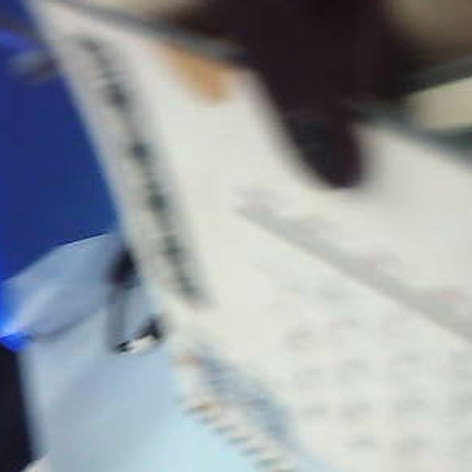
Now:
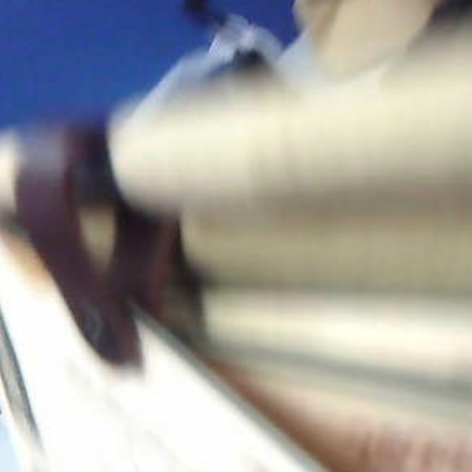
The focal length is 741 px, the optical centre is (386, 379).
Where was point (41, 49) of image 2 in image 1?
out of view
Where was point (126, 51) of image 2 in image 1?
out of view
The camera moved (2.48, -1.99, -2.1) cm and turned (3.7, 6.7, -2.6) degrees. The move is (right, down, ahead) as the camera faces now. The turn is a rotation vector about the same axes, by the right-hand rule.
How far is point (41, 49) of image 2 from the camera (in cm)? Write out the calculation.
In image 1: out of view, so can't triangulate
Depth by eye ≈ 50.0 cm
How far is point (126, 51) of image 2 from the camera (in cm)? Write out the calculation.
In image 1: out of view, so can't triangulate
Depth by eye ≈ 53.0 cm
